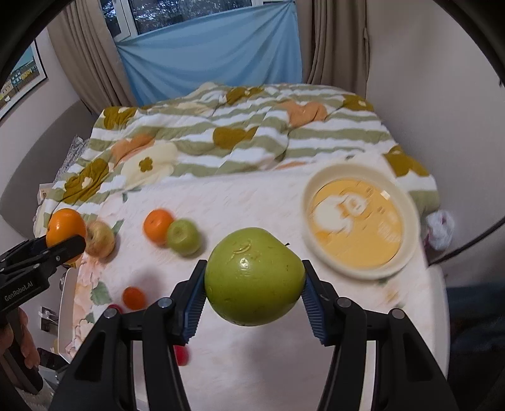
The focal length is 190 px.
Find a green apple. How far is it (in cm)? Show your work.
Pixel: (183, 236)
Opposite edges: (176, 253), (194, 222)
Apparent size = sqrt((194 - 176)^2 + (253 - 222)^2) = 36 px
True size ≈ 5.0 cm
Distance from the camera = focal length * true size / apparent size = 190 * 5.0 / 36 = 26.4 cm
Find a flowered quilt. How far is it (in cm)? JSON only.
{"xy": [239, 138], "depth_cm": 67.6}
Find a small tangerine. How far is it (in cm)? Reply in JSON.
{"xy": [134, 296], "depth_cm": 22.5}
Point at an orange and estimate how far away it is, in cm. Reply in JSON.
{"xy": [157, 224], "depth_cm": 27.0}
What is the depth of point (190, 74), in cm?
110.9
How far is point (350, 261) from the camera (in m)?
0.24
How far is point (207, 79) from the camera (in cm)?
116.4
